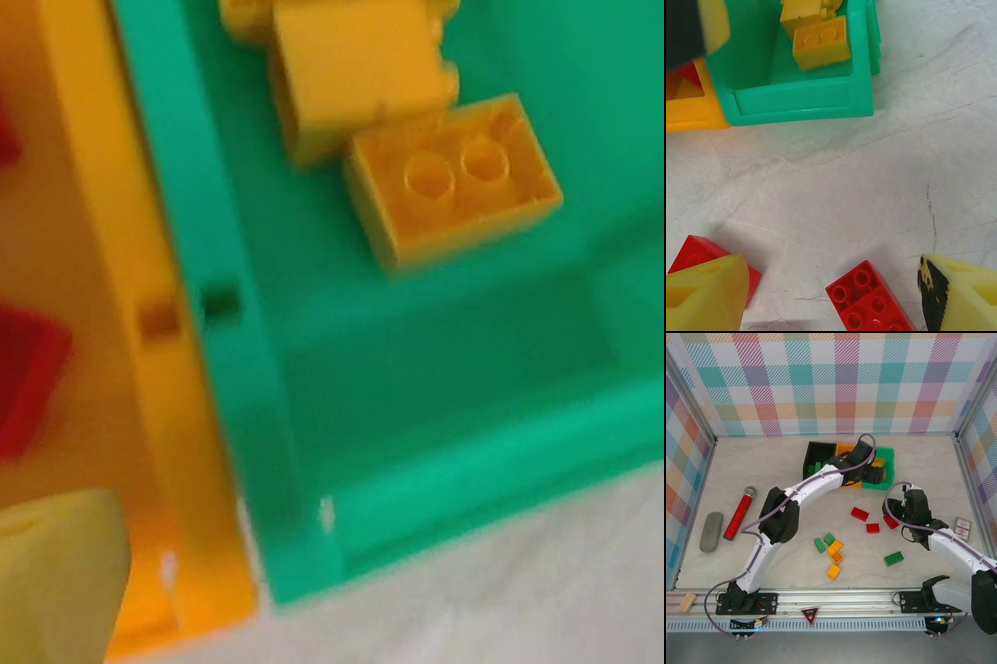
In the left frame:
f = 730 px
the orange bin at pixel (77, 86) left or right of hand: left
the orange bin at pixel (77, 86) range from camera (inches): 4.7
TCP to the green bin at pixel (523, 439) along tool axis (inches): 2.1
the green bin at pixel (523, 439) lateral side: right
